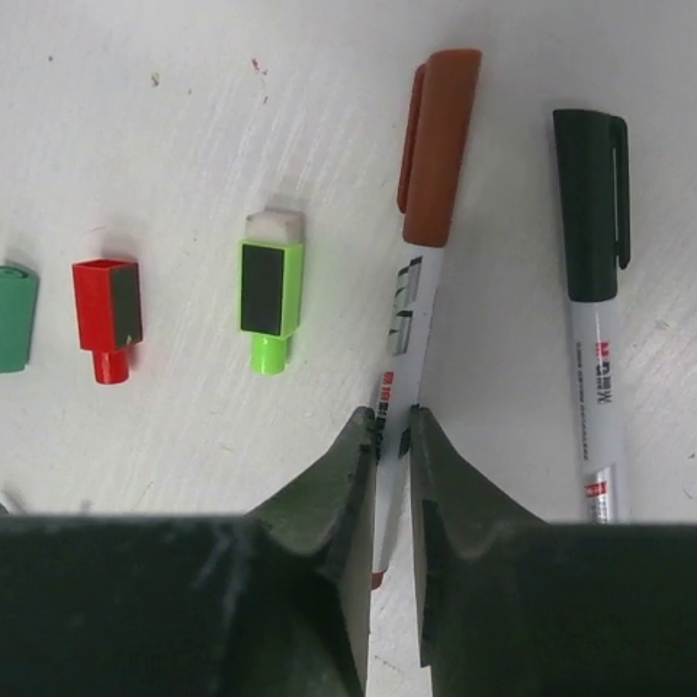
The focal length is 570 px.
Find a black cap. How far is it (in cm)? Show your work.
Location: (590, 137)
Endpoints: (589, 111), (598, 301)
Apparent span = √((598 - 589)² + (301 - 111)²) = 190 px
Real span ≈ 4.1 cm
Distance = focal length × real span / apparent span = 570 × 4.1 / 190 = 12.3 cm
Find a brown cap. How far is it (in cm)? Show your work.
Location: (445, 80)
Endpoints: (417, 244), (450, 50)
Apparent span = √((450 - 417)² + (244 - 50)²) = 197 px
Real span ≈ 4.2 cm
Distance = focal length × real span / apparent span = 570 × 4.2 / 197 = 12.2 cm
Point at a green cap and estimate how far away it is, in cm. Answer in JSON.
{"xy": [9, 296], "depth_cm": 15.7}
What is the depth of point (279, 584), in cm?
4.3
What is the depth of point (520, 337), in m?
0.142
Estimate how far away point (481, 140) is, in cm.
13.1
